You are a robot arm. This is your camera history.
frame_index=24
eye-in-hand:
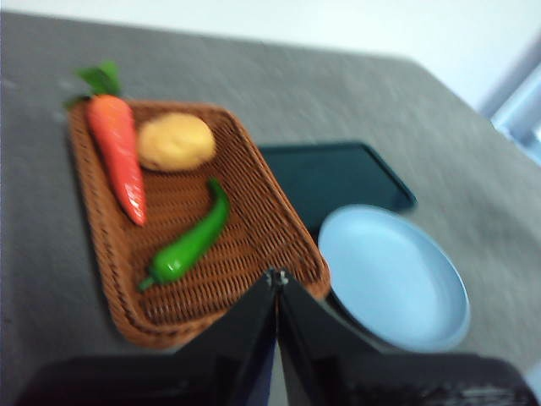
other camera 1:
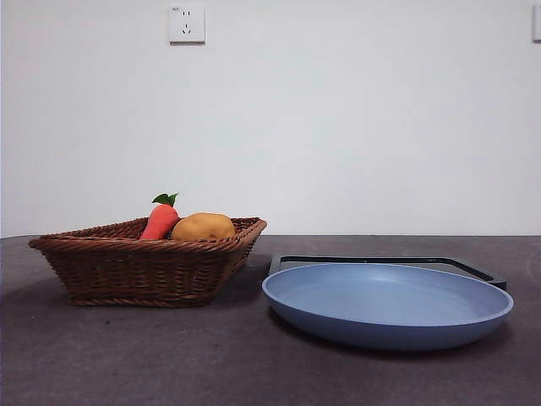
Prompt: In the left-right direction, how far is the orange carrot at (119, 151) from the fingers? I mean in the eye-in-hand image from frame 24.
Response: The lateral move that lines the hand up with the orange carrot at (119, 151) is 6.2 inches to the left.

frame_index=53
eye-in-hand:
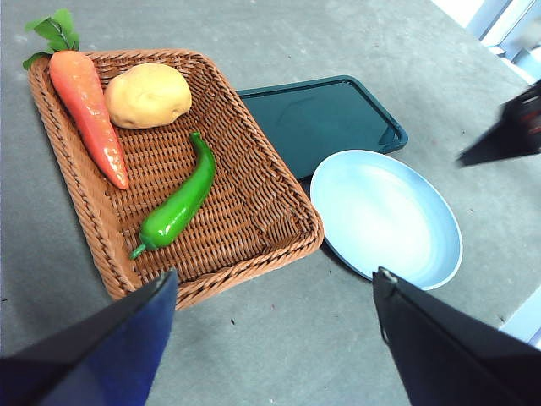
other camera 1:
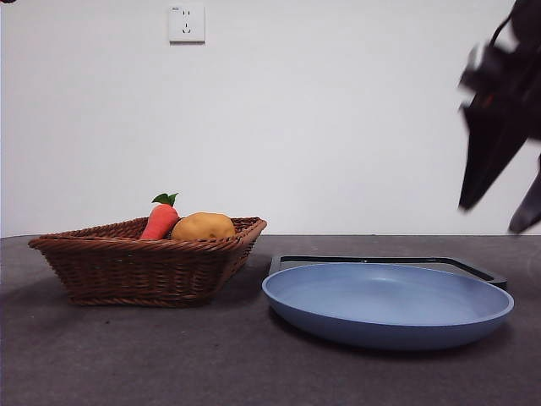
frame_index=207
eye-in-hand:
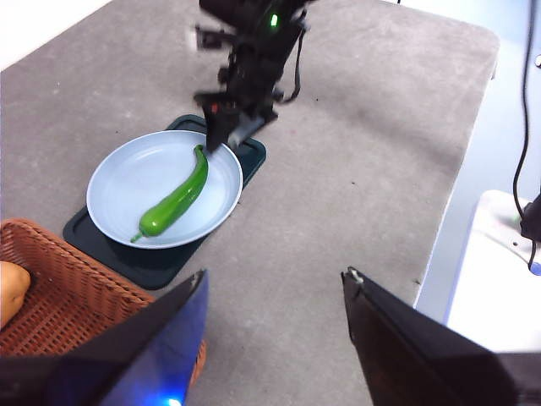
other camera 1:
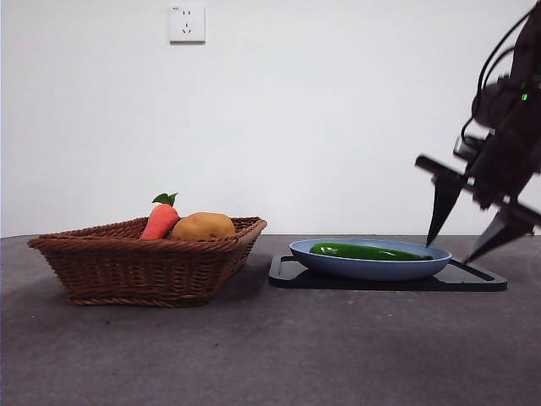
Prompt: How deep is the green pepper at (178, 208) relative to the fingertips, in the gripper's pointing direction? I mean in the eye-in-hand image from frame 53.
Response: The along-axis distance from the fingertips to the green pepper at (178, 208) works out to 8.4 inches.

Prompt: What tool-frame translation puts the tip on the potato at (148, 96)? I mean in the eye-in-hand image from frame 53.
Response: Along the gripper's own axes, the potato at (148, 96) is offset from the fingertips by 5.1 inches to the left, 1.5 inches up and 11.4 inches forward.

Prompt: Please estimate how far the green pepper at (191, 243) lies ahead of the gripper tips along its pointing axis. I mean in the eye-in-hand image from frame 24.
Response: Depth-wise, along the approach, the green pepper at (191, 243) lies in front of the fingers by 8.4 inches.

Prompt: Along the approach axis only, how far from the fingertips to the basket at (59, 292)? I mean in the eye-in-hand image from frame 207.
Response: Along the tool axis, the basket at (59, 292) sits beyond the tool tip by 10.4 inches.

